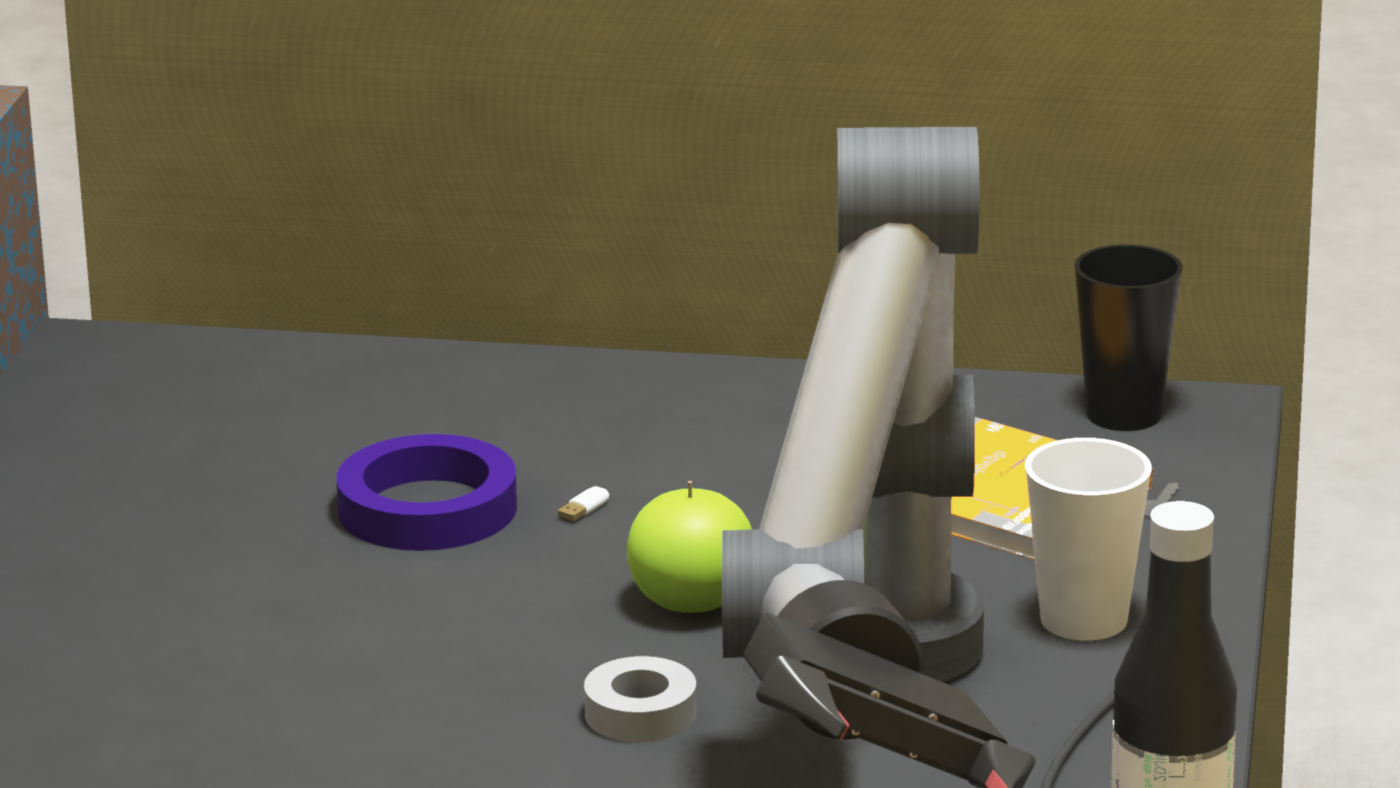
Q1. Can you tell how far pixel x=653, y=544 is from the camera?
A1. 7.9 ft.

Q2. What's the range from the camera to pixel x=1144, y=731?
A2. 6.7 ft.

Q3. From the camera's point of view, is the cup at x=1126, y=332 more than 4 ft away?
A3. Yes.

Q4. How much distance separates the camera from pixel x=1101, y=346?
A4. 8.6 ft.

